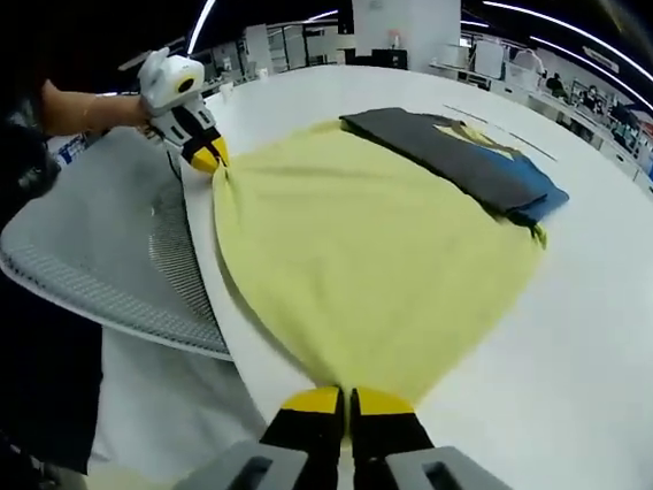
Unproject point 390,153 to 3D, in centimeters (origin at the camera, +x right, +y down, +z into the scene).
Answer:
(7.5, -11.3, 27.5)

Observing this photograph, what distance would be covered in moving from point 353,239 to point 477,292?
0.10m

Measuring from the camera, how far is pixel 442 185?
215mm

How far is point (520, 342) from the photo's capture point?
0.354 ft

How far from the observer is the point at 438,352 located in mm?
112

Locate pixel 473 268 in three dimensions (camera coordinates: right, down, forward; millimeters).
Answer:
(101, 14, 146)

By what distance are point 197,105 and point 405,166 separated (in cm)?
28.6

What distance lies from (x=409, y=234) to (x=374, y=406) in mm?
128

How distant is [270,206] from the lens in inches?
8.56

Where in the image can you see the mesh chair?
(113, 254)

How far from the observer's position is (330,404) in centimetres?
8.2

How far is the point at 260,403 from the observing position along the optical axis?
113mm

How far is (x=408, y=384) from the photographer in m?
0.10

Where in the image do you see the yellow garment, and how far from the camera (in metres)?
(365, 254), 0.165 metres

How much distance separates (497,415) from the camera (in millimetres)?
82

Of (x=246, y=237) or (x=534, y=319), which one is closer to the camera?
(x=534, y=319)

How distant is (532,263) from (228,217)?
0.885 ft

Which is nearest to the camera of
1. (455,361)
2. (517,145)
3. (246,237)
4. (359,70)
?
(455,361)

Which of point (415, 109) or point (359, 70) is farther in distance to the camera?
point (359, 70)
